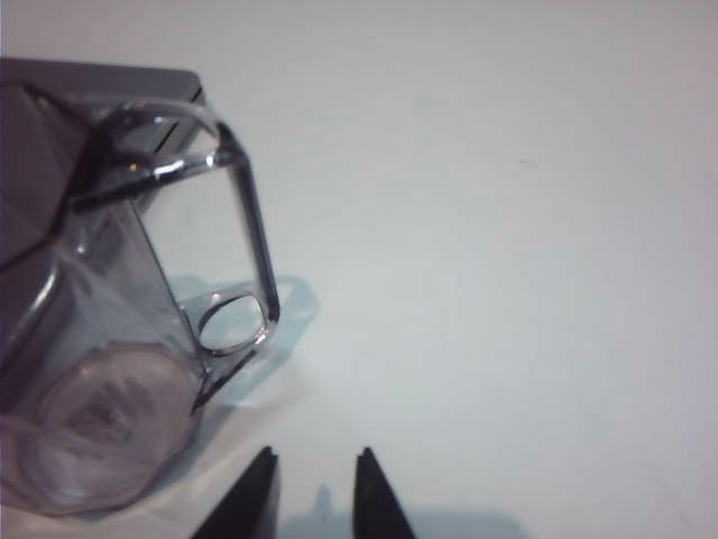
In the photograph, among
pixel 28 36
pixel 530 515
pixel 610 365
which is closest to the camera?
pixel 530 515

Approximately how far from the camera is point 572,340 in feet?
0.599

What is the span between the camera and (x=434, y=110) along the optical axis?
272 millimetres

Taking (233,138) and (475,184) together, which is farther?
(233,138)

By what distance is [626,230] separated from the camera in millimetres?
213

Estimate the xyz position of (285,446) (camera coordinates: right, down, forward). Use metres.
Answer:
(-0.026, 0.057, 0.165)

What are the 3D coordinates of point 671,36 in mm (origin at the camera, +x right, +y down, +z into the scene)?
(182, -137, 303)

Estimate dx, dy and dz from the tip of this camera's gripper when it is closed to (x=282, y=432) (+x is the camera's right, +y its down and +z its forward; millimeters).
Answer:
(-18, 17, 72)

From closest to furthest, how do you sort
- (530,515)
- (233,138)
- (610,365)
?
(530,515)
(610,365)
(233,138)

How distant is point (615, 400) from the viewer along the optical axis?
168 mm

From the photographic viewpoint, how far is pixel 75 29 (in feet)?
1.157

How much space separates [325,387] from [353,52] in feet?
0.726

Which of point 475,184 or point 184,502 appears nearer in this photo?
point 184,502

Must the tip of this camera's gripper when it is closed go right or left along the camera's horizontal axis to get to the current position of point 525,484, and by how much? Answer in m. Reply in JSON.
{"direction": "right", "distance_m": 0.057}

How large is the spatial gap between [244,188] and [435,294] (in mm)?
107

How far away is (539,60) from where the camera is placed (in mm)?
295

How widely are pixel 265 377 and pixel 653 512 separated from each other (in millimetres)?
127

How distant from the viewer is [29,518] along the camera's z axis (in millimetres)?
155

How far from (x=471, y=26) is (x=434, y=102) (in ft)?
0.277

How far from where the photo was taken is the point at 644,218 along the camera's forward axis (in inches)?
8.52

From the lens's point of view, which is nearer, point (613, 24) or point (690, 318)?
point (690, 318)

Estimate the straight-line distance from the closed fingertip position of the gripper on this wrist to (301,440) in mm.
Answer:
73

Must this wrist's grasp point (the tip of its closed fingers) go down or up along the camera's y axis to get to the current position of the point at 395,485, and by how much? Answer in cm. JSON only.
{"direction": "down", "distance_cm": 2.9}

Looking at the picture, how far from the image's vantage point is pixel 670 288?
0.194 meters

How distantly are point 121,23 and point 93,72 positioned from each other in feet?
0.338

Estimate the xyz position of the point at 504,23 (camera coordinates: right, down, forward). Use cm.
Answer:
(8.8, -15.5, 32.4)

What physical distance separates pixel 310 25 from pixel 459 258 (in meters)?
0.215
